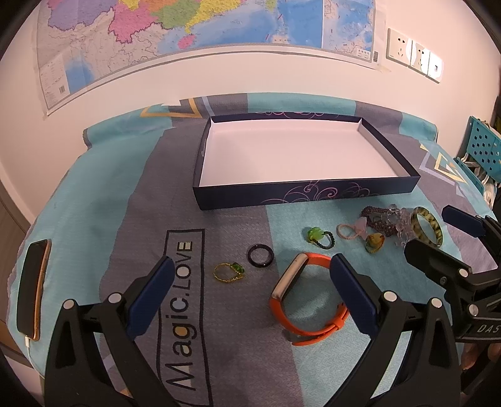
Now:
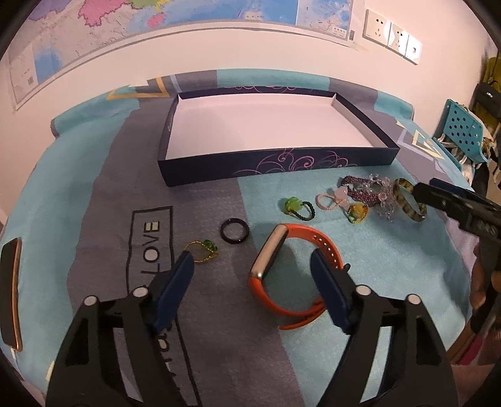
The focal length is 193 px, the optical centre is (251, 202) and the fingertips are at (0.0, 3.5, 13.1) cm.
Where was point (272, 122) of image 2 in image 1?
[300, 150]
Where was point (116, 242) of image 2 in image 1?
[151, 258]
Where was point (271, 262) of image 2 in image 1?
[291, 286]
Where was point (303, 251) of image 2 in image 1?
[321, 278]
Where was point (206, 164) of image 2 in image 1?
[238, 192]
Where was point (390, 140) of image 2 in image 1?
[412, 167]
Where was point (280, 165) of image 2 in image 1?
[306, 195]
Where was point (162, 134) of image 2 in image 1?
[196, 159]
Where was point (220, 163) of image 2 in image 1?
[250, 192]
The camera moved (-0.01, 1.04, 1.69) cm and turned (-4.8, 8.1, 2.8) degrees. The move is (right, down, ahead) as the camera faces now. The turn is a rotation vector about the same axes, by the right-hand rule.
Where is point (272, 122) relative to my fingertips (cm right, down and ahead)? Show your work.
Match in image 1: (300, 150)
Lens distortion: too large to triangulate
Depth by eye: about 25.6 cm
Right of the camera: about 3.0 cm
Down from the camera: about -11.3 cm
From the fingertips = (right, down, depth) - fingertips = (3.0, -11.3, 25.6) - (0.0, 3.5, 13.1) = (3.0, -14.8, 12.5) cm
Is that point where the fingertips would close? no
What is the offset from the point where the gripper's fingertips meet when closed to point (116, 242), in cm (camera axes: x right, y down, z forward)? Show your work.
Match in image 1: (151, 258)
Lens distortion: too large to triangulate
Depth by eye: about 13.1 cm
Right of the camera: about -11.4 cm
Down from the camera: about 3.4 cm
From the fingertips = (right, down, depth) - fingertips = (-11.4, 3.4, 13.1) - (0.0, 3.5, 13.1) = (-11.4, -0.1, 0.0) cm
Is that point where the fingertips would close? no
